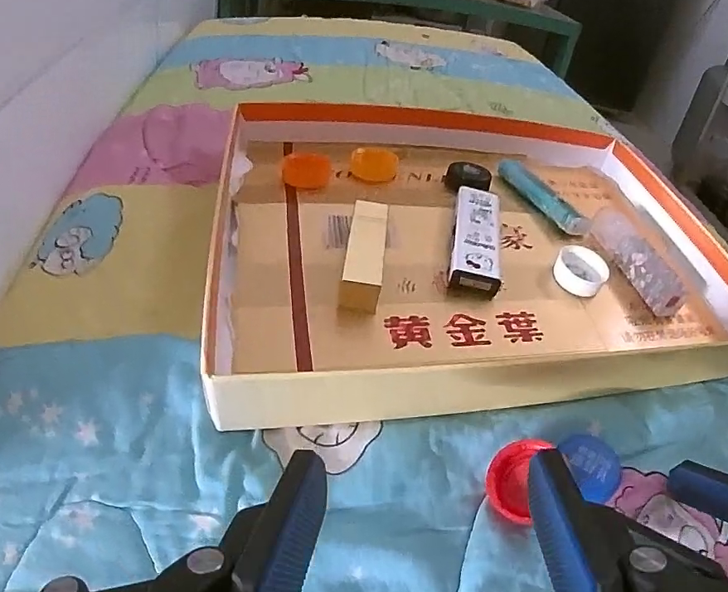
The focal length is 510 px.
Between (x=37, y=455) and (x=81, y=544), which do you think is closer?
(x=81, y=544)

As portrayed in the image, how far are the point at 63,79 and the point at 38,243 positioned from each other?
12.0 cm

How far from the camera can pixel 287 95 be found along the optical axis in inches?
16.49

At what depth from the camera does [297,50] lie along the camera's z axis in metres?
0.529

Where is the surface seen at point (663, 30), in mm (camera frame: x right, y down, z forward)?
(1313, -1258, 1803)

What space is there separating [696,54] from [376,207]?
234.4 cm

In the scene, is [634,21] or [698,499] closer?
[698,499]

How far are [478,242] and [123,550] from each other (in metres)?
0.215

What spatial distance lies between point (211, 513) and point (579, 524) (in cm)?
12.3

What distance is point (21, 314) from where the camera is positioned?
208 mm

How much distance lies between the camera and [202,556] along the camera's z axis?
76 mm

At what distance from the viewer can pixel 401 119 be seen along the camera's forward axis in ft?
1.127

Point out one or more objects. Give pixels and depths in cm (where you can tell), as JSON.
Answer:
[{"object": "red cap", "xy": [507, 481], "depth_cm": 16.8}, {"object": "black cap", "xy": [467, 176], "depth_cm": 31.3}, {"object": "teal tube", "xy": [539, 196], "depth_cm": 31.0}, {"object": "blue cap", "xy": [590, 463], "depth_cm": 17.0}, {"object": "gold bar", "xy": [364, 268], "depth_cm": 22.6}, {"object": "clear packet", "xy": [644, 261]}]

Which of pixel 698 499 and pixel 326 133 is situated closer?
pixel 698 499

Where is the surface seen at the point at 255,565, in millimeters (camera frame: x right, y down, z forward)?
(-19, 44, 76)

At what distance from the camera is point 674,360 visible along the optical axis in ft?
0.660

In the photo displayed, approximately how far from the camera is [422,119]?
1.134ft

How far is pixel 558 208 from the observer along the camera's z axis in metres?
0.297
